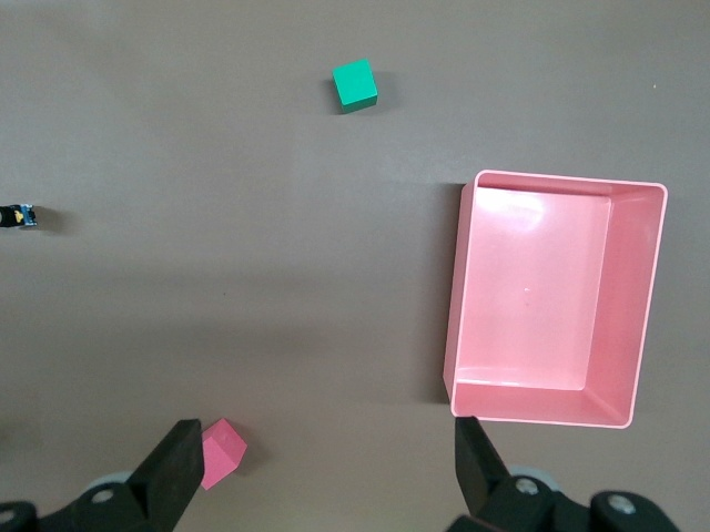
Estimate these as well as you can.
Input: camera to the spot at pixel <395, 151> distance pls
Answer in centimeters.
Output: approx. 61.6 cm
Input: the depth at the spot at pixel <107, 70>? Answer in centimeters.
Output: approx. 60.0 cm
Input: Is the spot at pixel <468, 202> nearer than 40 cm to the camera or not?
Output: nope
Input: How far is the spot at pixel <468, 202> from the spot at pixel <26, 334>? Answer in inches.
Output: approx. 26.9 in
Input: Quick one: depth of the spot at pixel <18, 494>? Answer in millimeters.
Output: approx. 679 mm
